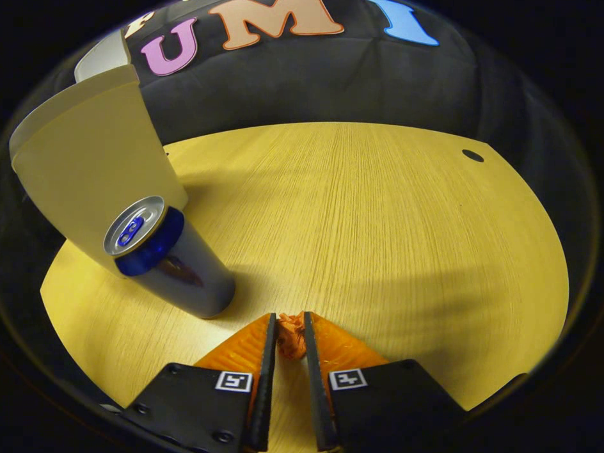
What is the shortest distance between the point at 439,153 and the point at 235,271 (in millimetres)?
418

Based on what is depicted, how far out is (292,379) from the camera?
0.11 m

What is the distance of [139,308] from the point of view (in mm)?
160

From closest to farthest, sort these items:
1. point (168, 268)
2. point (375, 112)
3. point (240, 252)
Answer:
point (168, 268) < point (240, 252) < point (375, 112)

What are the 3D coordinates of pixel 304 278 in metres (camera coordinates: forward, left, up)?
(0.171, -0.003, -0.049)

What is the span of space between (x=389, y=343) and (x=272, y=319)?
87 mm

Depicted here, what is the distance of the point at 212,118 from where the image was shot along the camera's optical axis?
0.61m

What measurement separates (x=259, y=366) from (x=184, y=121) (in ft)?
2.69

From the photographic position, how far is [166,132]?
1.929 feet

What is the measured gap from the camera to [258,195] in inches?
10.69

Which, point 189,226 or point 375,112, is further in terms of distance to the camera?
point 375,112

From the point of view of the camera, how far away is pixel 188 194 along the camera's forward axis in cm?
31.0

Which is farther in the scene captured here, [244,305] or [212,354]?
[244,305]

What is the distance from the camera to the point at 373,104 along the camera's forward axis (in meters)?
0.48

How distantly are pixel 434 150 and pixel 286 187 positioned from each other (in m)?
0.32

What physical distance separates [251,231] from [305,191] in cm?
9.2

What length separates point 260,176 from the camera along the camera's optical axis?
311 mm

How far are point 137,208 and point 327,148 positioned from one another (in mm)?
333

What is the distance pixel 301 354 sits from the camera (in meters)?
0.11

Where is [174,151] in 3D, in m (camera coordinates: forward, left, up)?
(0.545, 0.393, 0.284)

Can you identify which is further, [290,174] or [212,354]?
[290,174]

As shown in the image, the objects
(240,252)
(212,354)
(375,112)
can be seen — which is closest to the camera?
(212,354)

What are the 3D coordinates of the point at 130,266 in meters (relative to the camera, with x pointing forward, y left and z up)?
(0.083, 0.091, -0.022)
